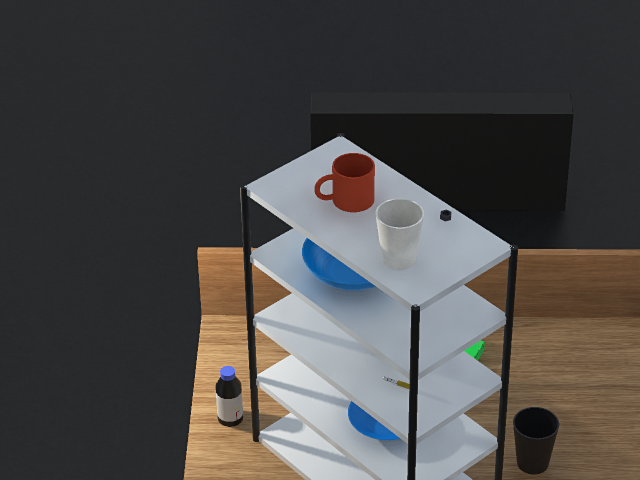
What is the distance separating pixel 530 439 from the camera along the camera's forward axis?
3.60m

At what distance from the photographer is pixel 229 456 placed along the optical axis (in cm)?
372.5

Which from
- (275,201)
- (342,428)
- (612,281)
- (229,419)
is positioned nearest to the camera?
(275,201)

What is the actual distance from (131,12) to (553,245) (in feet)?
6.27

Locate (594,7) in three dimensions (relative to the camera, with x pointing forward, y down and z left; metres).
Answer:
(6.565, -0.825, -0.974)

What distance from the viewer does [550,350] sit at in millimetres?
3957

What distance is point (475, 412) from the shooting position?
150.13 inches

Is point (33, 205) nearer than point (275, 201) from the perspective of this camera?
No

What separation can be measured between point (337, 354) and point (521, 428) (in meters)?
0.45

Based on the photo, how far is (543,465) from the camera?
12.011ft

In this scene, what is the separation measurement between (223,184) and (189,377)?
88.0 cm

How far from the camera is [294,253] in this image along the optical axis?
345.2cm

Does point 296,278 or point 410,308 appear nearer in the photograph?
point 410,308

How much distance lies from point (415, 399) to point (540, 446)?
493 millimetres

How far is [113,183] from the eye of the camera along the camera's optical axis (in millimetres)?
5799

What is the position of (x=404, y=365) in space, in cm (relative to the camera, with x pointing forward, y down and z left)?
(321.0, 21.8, -14.7)

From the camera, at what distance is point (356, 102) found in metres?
5.48
